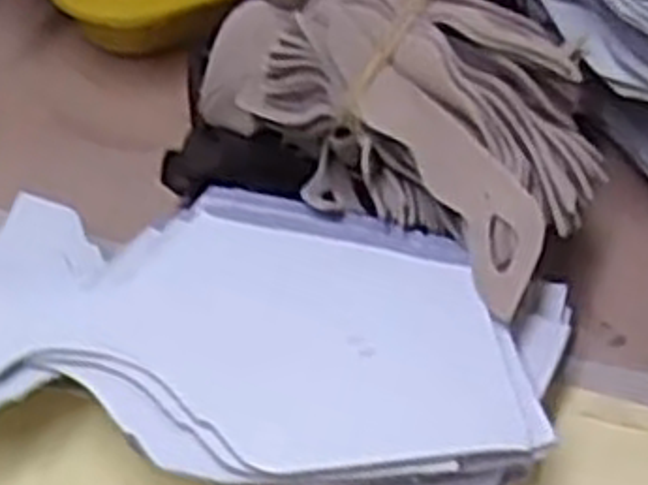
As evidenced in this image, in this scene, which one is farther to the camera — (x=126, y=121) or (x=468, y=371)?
(x=126, y=121)

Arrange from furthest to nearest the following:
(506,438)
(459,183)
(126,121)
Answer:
(126,121) → (459,183) → (506,438)

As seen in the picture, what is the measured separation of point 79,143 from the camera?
48.3cm

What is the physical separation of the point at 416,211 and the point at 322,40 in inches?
2.52

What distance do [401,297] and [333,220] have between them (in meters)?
0.037

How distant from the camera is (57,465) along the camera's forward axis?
38.6 cm

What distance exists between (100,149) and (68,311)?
0.118 meters

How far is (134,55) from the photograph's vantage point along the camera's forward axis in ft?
1.682

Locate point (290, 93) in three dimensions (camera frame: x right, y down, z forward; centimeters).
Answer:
(-1.2, -5.0, 41.0)

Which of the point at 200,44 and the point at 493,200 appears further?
the point at 200,44

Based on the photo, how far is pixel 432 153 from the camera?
0.387 meters

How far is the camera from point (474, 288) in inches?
15.06

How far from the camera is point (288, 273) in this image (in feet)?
1.253

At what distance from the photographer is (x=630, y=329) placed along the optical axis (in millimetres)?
428

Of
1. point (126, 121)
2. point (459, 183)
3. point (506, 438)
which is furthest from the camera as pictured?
point (126, 121)

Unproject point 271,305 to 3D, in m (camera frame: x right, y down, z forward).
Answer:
(-0.016, 0.020, 0.373)

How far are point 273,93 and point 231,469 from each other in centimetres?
14.0

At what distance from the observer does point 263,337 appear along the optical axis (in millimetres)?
365

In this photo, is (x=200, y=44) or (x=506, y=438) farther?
(x=200, y=44)

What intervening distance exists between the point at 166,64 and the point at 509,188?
0.187 metres

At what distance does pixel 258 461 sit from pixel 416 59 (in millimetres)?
144

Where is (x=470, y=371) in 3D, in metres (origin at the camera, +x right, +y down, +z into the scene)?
(0.045, 0.039, 0.366)

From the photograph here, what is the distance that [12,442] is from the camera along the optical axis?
1.282ft
